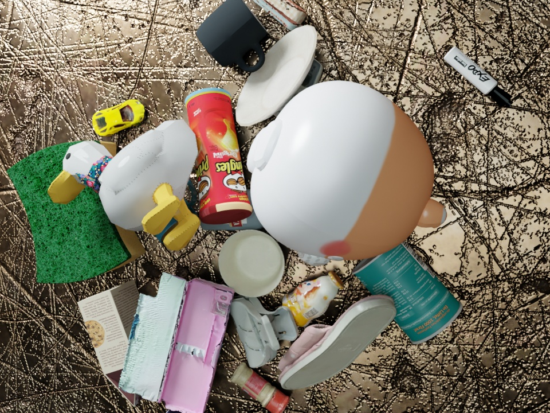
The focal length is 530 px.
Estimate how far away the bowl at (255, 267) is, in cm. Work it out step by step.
Endpoints: (251, 229), (251, 297)
Actual span ≈ 11.8 cm
Span in the image = 297 − 229 = 68 px
Depth = focal length × actual span / span in the image = 530 × 11.8 / 68 = 92.0 cm
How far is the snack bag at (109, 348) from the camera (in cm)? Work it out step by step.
Endpoints: (100, 292), (137, 404)
Actual span ≈ 21.7 cm
Span in the image = √((137 − 100)² + (404 − 292)²) = 118 px
Depth = focal length × actual span / span in the image = 530 × 21.7 / 118 = 97.5 cm
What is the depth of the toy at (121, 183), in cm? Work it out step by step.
Endpoints: (49, 186), (186, 186)
Actual span ≈ 22.1 cm
Span in the image = 186 − 49 = 137 px
Depth = focal length × actual span / span in the image = 530 × 22.1 / 137 = 85.5 cm
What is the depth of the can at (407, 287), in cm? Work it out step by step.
Endpoints: (378, 255), (442, 330)
Actual span ≈ 15.7 cm
Span in the image = √((442 − 378)² + (330 − 255)²) = 99 px
Depth = focal length × actual span / span in the image = 530 × 15.7 / 99 = 84.1 cm
